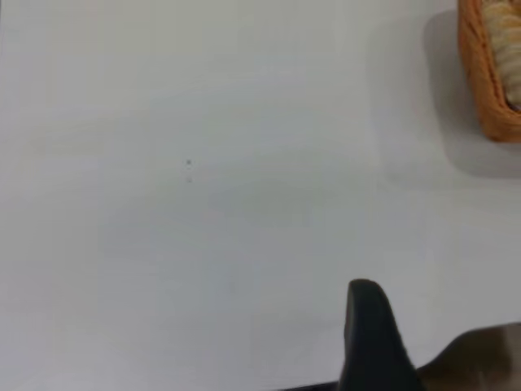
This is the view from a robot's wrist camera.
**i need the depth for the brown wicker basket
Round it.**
42 centimeters

